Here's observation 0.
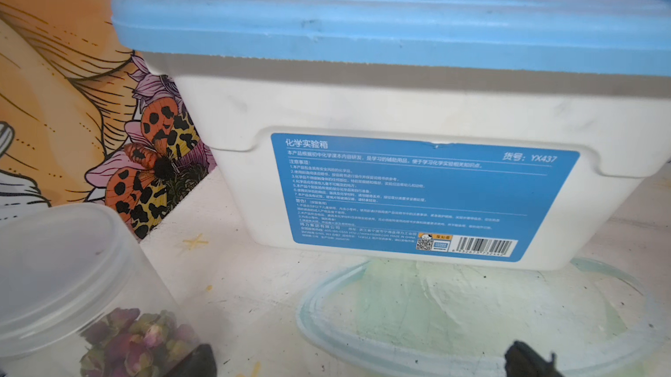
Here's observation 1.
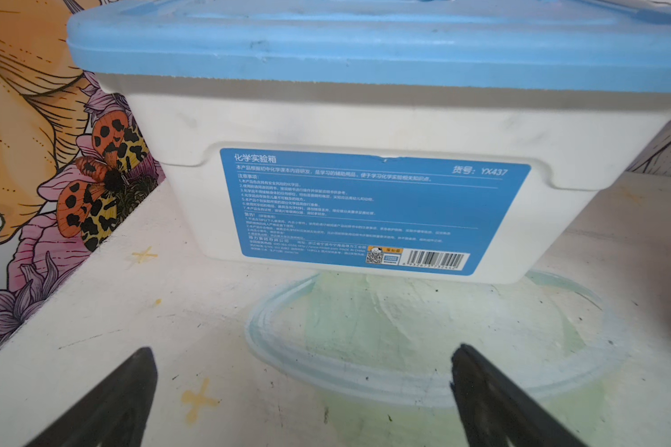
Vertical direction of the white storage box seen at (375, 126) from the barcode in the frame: up
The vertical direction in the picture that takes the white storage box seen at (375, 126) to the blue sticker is down.
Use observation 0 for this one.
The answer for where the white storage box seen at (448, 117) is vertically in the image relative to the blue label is up.
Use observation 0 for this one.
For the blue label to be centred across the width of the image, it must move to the left.
